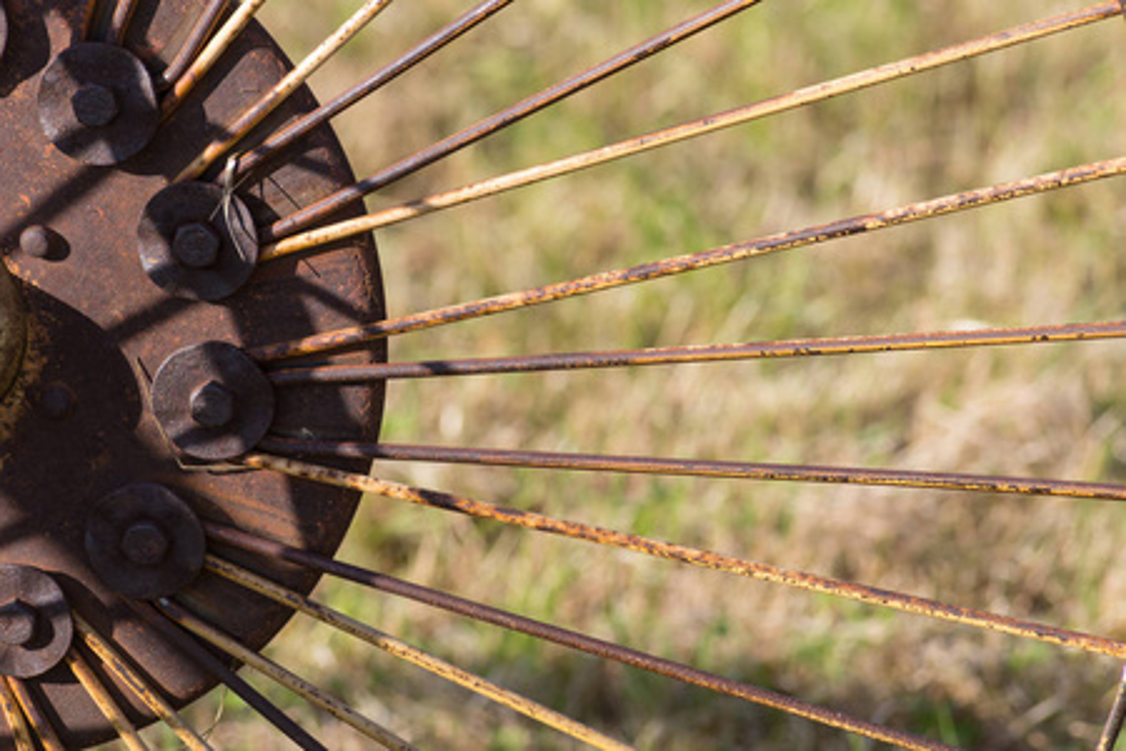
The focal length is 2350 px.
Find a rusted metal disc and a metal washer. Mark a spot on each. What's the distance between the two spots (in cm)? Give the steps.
Rusted metal disc: pixel (98, 103), depth ≈ 100.7 cm
Metal washer: pixel (198, 379), depth ≈ 103.6 cm
Offset in the image plane ≈ 12.4 cm
Depth offset = 103.6 − 100.7 = 2.9 cm
Distance = √(offset in the image plane² + depth offset²) = √(12.4² + 2.9²) = 12.7 cm
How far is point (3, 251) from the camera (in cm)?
104.1
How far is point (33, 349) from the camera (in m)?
1.043
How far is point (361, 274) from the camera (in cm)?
105.6
